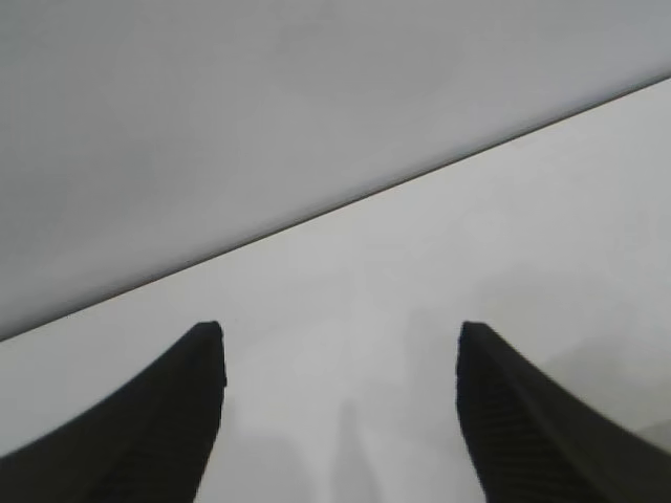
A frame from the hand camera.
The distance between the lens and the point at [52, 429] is twenty-nine centimetres.
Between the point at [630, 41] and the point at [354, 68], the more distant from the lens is the point at [630, 41].
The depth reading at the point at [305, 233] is thirty-five centimetres.
